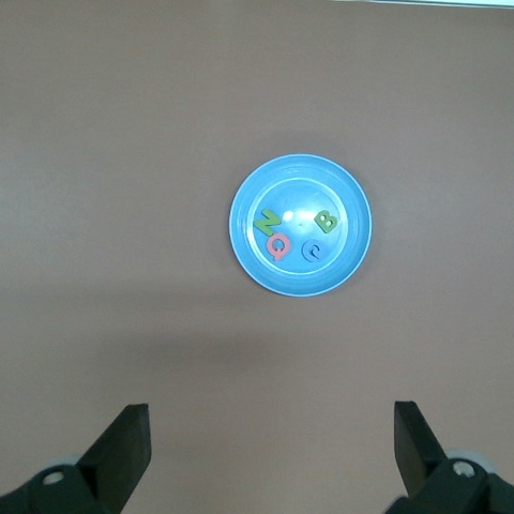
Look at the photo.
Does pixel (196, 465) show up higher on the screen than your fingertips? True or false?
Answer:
false
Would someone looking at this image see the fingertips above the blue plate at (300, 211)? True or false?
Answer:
false
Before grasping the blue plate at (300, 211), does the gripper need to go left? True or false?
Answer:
false
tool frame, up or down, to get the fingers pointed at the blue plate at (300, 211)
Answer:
up
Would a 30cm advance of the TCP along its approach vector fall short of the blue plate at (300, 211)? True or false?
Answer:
true
